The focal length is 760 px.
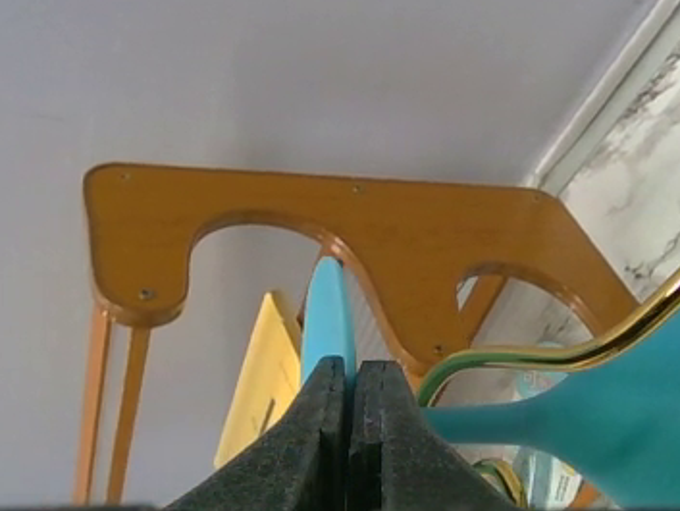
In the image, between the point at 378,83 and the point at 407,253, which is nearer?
the point at 407,253

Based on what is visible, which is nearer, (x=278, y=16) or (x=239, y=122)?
(x=278, y=16)

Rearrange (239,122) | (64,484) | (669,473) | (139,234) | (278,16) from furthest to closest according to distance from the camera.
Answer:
(64,484), (239,122), (278,16), (139,234), (669,473)

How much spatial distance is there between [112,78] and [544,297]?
0.31 m

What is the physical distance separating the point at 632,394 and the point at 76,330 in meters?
0.49

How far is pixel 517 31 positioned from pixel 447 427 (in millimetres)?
336

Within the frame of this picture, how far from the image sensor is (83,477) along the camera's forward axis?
56.1 centimetres

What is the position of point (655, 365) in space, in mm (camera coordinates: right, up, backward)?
(70, -24, -163)

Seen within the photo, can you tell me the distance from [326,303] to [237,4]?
0.867 feet

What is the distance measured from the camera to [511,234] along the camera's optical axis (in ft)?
1.52

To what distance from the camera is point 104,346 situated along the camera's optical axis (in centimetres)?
46.5

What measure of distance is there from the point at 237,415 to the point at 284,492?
538mm

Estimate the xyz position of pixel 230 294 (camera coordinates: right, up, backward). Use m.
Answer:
(-0.081, -0.029, -0.571)

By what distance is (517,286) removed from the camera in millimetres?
547

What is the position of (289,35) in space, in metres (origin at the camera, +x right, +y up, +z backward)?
(-0.026, 0.117, -0.411)

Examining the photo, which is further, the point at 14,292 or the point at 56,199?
the point at 14,292

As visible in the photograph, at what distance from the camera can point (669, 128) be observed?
0.43 meters

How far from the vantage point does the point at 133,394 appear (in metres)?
0.38

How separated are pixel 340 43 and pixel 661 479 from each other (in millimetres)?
318

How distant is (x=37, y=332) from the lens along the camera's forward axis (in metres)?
0.56

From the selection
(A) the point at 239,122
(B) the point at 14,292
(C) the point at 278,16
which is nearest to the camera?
(C) the point at 278,16

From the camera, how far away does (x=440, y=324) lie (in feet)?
1.25

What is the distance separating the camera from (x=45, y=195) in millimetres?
461
